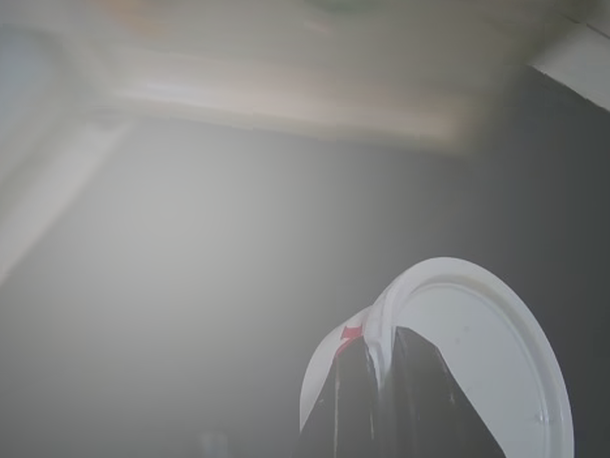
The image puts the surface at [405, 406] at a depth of 8 centimeters.
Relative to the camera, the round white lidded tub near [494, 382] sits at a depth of 14 centimeters.
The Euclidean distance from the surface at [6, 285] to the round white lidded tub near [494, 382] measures 73 centimeters.
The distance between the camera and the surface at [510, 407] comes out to 14 centimeters.
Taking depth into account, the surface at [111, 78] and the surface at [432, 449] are 67 centimeters apart.
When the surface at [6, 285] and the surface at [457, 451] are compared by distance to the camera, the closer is the surface at [457, 451].
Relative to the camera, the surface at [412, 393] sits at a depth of 8 centimeters.
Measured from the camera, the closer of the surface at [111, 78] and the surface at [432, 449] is the surface at [432, 449].
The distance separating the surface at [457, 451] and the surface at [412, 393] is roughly 1 centimeter.
